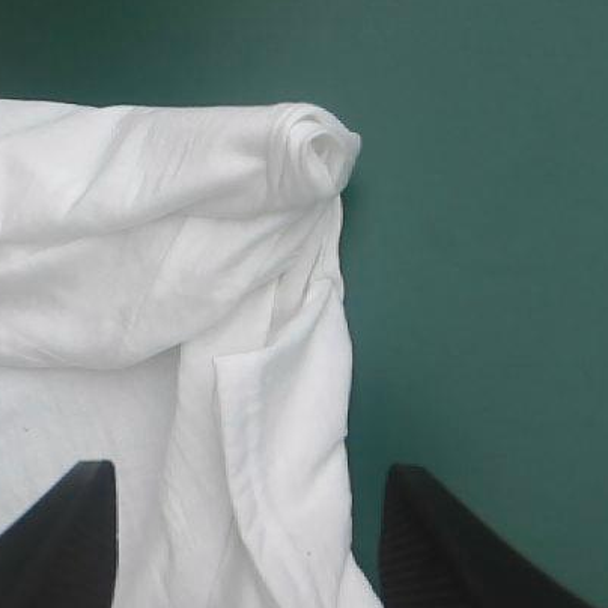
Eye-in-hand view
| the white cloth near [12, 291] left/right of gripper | Left |
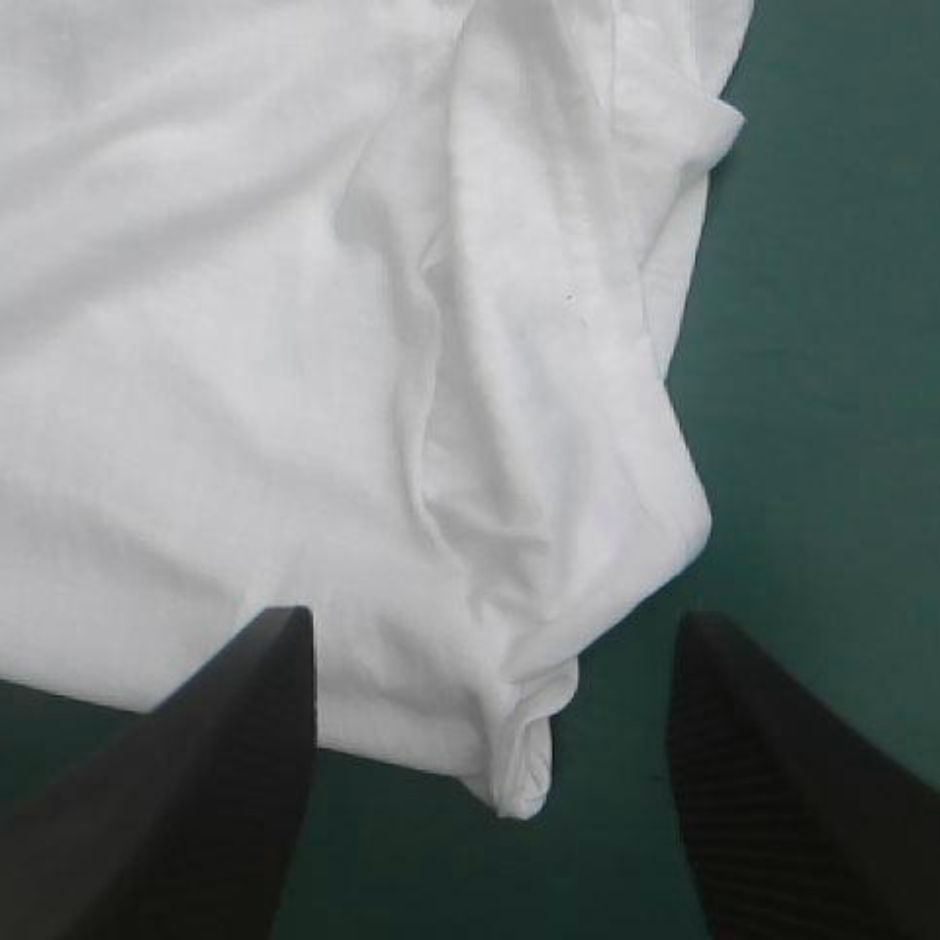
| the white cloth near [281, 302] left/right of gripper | Left |
